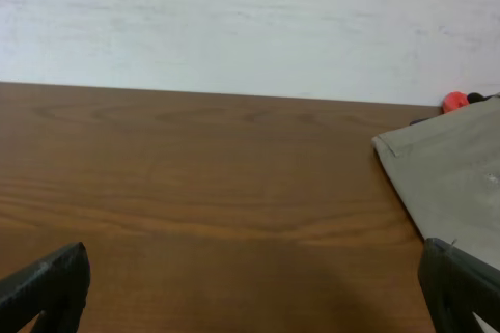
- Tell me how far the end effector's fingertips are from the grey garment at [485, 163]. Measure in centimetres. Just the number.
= 40.3
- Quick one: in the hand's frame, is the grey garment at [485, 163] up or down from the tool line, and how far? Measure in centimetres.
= down 11.0
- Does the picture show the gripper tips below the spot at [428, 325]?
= no
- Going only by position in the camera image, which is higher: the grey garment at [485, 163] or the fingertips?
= the grey garment at [485, 163]
